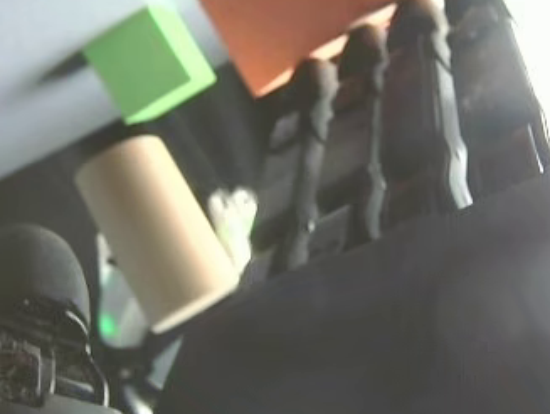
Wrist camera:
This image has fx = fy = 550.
Operator: Depth comparison between point (170, 125) and point (370, 14): which is farther?
Robot: Point (170, 125)
Operator: In this picture, how far from the camera is point (105, 61)?
Robot: About 40.5 cm
Operator: Point (79, 217): more than 100 cm from the lens or not? Write 1 for yes and 0 for no.
Robot: 0
Operator: What's the camera's distance to point (64, 170)?
Robot: About 81.0 cm
